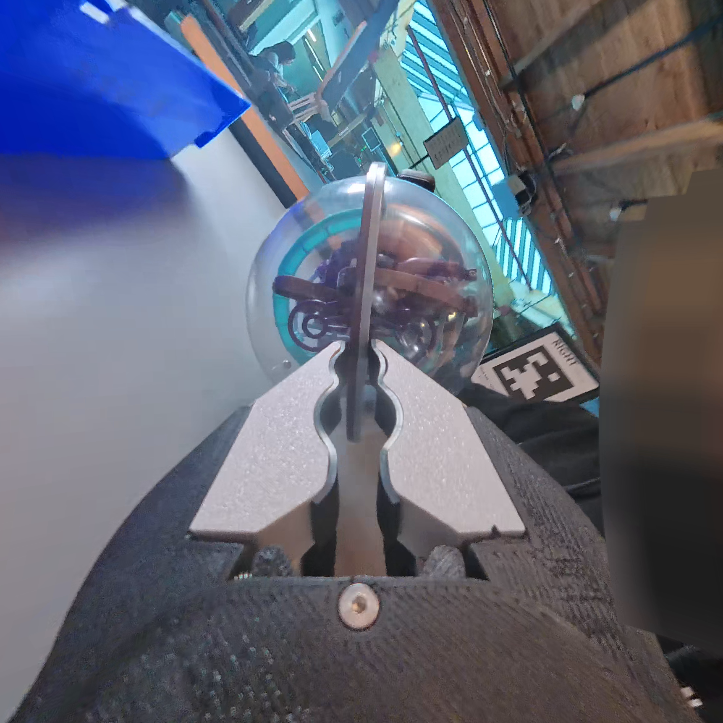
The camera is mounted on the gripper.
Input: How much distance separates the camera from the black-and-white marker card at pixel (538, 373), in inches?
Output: ~36.2 in.
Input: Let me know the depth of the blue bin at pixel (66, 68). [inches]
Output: ~6.0 in.
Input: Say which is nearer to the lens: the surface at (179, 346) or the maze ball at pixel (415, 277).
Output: The maze ball at pixel (415, 277).
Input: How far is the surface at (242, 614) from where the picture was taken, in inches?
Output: ~1.9 in.
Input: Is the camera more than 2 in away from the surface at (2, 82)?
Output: Yes.
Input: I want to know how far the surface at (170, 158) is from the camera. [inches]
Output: ~14.5 in.
